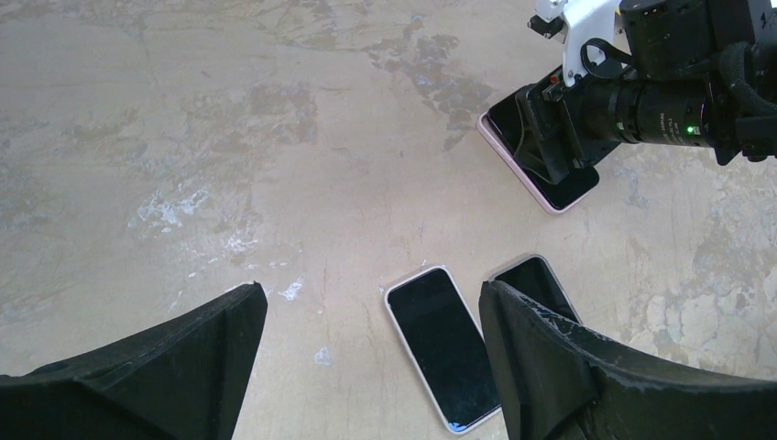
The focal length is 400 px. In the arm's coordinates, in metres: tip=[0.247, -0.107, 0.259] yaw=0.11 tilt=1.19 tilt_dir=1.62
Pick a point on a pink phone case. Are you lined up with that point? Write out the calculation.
Pink phone case: pixel (484, 126)
Spot straight below the gripper: (345, 338)
Error right in the picture ≈ 0.153 m
Error up in the picture ≈ 0.243 m
Picture right, in the arm's axes = (cos(yaw), sin(yaw)) = (cos(0.11), sin(0.11)) = (0.994, 0.110)
Picture up, in the arm's axes = (-sin(yaw), cos(yaw)) = (-0.110, 0.994)
Move = error right · picture right + error up · picture up = 0.153 · (0.994, 0.110) + 0.243 · (-0.110, 0.994) = (0.125, 0.258) m
Target = tip + move = (0.247, -0.107) + (0.125, 0.258) = (0.372, 0.151) m
Length of the move = √(0.125² + 0.258²) = 0.287 m
Lined up (within 0.02 m)? 0.287 ≥ 0.02, so no
